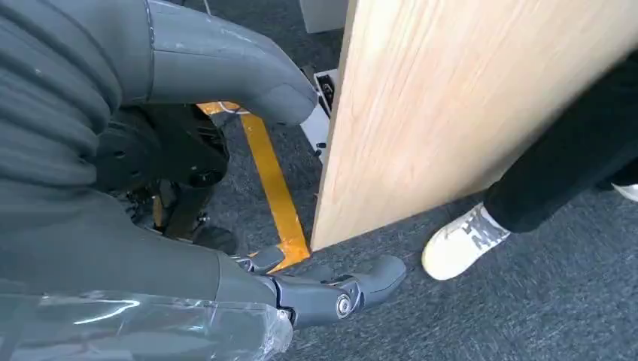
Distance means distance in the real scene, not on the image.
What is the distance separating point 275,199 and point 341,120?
0.478 m

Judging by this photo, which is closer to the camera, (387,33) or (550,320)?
(387,33)

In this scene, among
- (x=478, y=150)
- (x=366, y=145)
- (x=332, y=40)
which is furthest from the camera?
(x=332, y=40)

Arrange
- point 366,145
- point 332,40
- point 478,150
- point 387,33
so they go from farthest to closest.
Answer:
point 332,40
point 478,150
point 366,145
point 387,33

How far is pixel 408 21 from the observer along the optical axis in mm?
316

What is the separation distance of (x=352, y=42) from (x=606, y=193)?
111.6 centimetres

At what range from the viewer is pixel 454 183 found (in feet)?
2.614

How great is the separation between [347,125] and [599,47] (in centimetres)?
43.7

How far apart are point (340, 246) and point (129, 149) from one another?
0.597 m

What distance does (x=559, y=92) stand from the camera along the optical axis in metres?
0.589

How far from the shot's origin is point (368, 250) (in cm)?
81.8

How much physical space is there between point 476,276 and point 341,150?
591mm

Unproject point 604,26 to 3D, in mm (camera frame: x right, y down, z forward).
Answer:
(408, -224, 462)

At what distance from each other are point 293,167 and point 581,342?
83.0 centimetres

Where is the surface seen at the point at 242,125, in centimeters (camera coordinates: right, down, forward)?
(-21.9, -16.3, 93.1)

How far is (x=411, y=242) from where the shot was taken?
2.775ft

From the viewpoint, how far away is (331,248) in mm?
806

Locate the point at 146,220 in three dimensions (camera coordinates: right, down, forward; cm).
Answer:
(-41.7, 9.1, 78.0)

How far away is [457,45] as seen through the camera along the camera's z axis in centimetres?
37.4

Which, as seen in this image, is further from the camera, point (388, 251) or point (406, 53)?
point (388, 251)

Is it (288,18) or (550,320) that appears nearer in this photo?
(550,320)

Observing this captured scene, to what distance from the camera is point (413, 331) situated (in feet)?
2.443

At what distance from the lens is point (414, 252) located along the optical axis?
2.743 feet
